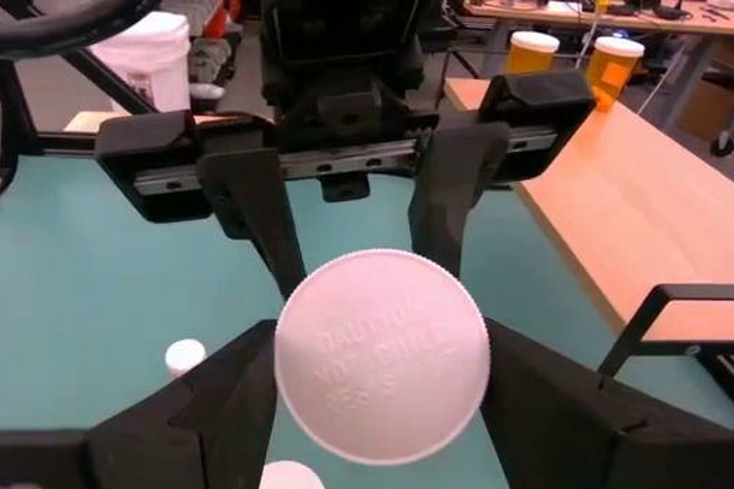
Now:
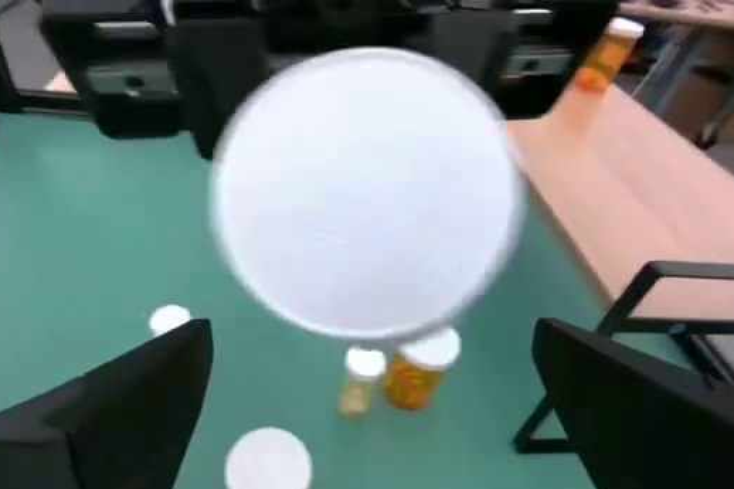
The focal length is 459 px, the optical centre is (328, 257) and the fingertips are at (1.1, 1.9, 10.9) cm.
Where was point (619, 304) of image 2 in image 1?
[631, 327]
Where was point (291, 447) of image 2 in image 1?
[308, 477]
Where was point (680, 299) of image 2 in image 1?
[694, 322]
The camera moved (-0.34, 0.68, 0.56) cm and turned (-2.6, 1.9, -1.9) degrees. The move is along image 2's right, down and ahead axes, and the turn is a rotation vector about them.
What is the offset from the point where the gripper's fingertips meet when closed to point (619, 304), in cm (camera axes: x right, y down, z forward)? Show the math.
Match in image 1: (631, 327)
Lens distortion: small, but there's too little parallax to triangulate reliably
Depth ≈ 23.7 cm
Right of the camera ≈ 15.3 cm
Down from the camera ≈ 2.4 cm
From the fingertips = (right, down, depth) − fingertips = (15.3, 2.4, 23.7) − (1.1, 1.9, 10.9) = (14.2, 0.5, 12.8) cm
Would the fingertips close on that exact spot? no
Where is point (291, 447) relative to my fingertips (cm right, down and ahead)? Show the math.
Match in image 1: (308, 477)
Lens distortion: small
With the camera's turn undone = (308, 477) rotated by (2.6, -1.9, 1.9) degrees = (286, 451)
Disparity in x = 286 − 291 = -5 px, too small to triangulate
Depth ≈ 24.7 cm
Right of the camera = (x − centre x) × depth ÷ focal length = (291 − 328) × 24.7 ÷ 459 = -2.0 cm
Down from the camera = (y − centre y) × depth ÷ focal length = (447 − 257) × 24.7 ÷ 459 = 10.2 cm
From the fingertips = (right, down, depth) − fingertips = (-2.0, 10.2, 24.7) − (1.1, 1.9, 10.9) = (-3.1, 8.3, 13.8) cm
Would the fingertips close on that exact spot? no
